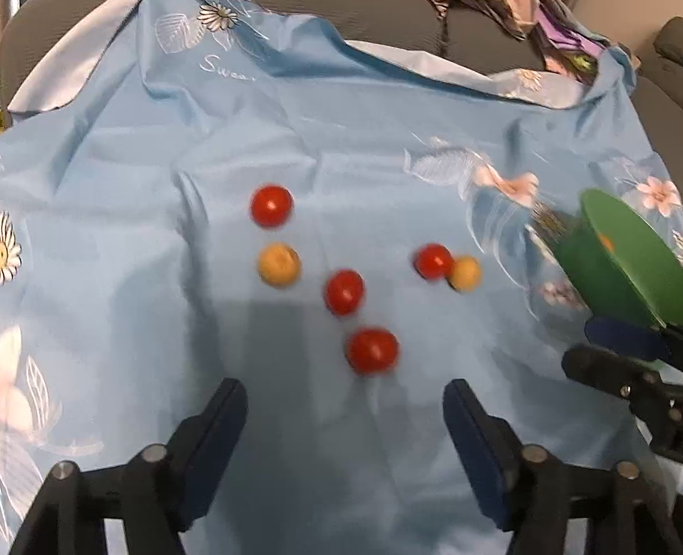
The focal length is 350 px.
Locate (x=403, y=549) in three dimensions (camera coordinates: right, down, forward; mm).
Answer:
(30, 135, 130)

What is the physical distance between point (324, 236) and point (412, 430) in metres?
0.15

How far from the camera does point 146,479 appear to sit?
2.35 inches

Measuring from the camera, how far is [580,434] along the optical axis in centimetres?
16.7

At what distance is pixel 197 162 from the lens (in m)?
0.24

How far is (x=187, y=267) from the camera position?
0.589 feet

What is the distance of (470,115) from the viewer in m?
0.48

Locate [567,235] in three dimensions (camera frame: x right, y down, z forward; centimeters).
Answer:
(21.0, -4.2, 27.0)

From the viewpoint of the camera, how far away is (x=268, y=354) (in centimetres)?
18.9

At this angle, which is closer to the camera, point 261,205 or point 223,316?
point 223,316

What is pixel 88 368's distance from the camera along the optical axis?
0.15 m

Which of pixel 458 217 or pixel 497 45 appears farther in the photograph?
pixel 497 45

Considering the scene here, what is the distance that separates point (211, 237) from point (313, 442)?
6.06 inches

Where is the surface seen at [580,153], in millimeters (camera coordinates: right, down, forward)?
(517, -279, 586)

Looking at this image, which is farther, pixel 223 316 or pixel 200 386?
pixel 223 316

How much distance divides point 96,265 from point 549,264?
336mm

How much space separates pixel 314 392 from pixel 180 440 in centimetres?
11.1

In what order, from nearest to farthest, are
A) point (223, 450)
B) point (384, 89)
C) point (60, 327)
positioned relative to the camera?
point (223, 450) → point (60, 327) → point (384, 89)

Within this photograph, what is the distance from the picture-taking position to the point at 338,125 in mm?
359

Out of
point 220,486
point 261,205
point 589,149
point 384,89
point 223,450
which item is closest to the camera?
point 223,450

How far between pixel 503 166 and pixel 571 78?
0.44m

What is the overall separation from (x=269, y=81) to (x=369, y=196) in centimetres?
28.0

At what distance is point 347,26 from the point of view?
43.6cm
